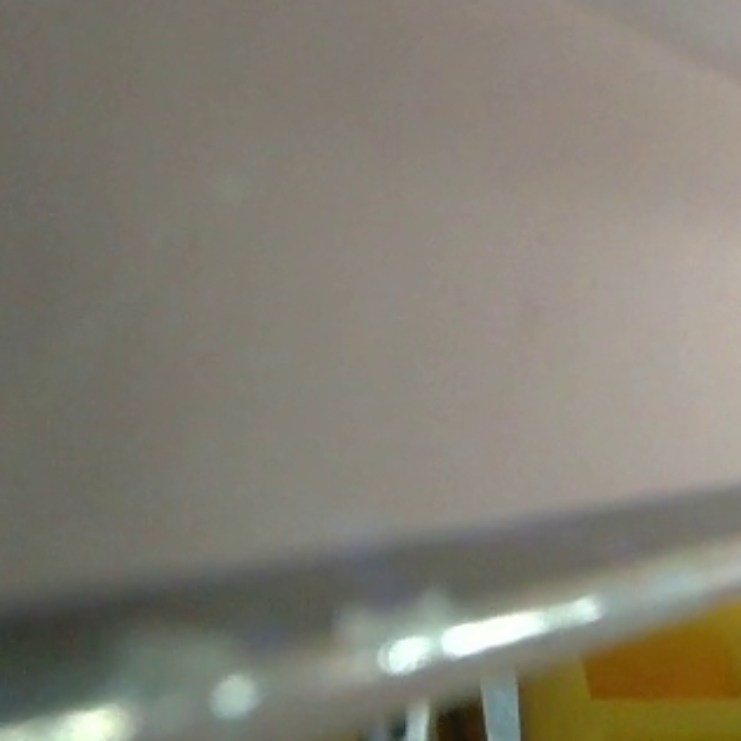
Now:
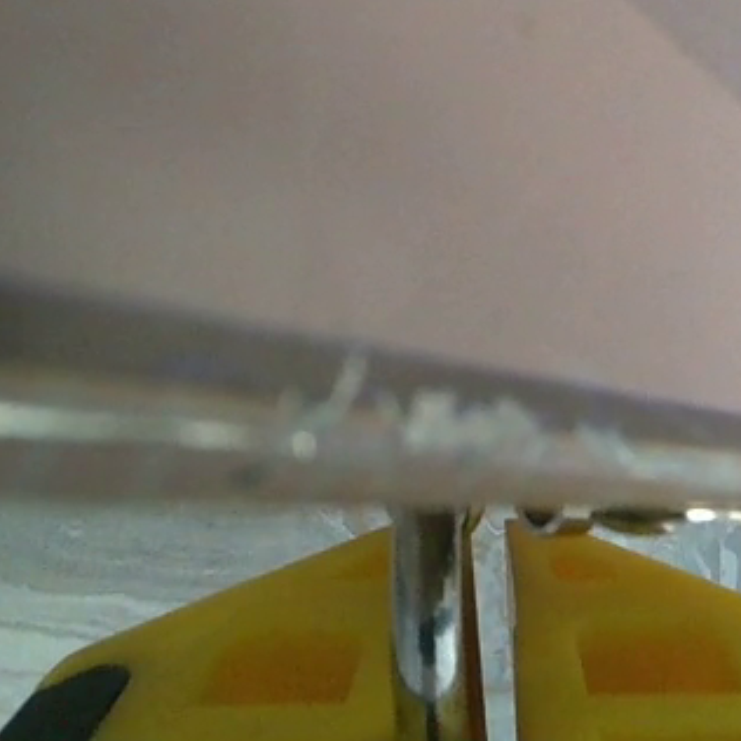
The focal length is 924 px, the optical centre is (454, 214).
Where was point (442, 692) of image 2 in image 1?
on the gripper
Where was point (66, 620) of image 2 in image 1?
out of view
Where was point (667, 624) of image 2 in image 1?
on the gripper
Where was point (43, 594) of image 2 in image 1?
out of view
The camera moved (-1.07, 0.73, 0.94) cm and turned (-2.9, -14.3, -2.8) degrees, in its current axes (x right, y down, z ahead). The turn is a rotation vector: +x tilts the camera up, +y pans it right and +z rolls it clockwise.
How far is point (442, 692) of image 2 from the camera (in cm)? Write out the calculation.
Same point in image 1: it moves with the camera, so can't triangulate
Depth by eye ≈ 6.2 cm
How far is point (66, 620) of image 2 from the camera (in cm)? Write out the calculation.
Same point in image 1: out of view, so can't triangulate
Depth by eye ≈ 12.2 cm
